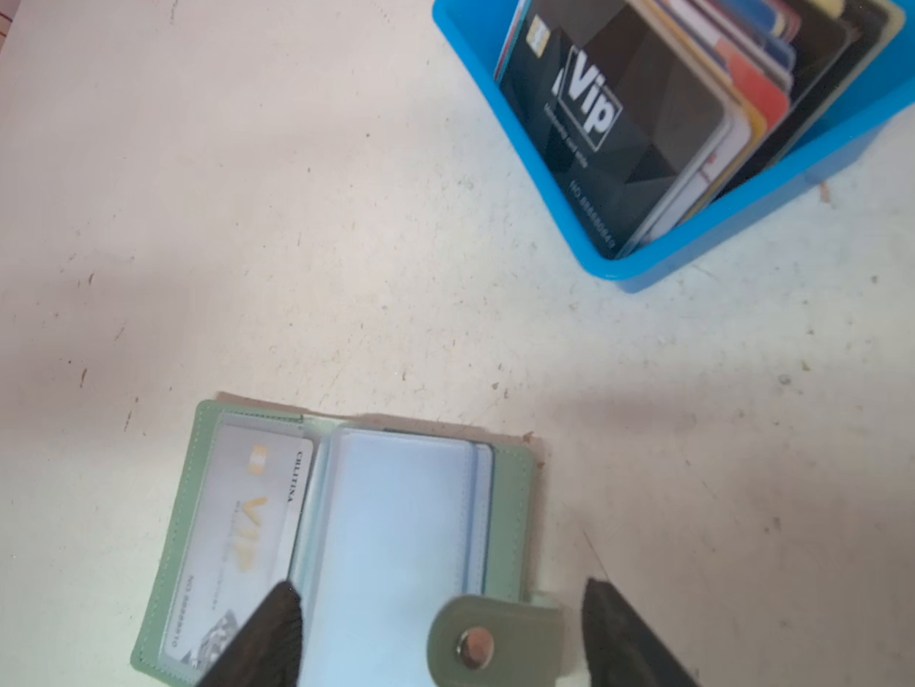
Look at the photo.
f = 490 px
- my fingertips and the facing sleeve at (392, 538), less than 20 centimetres apart? Reply YES or NO.
- YES
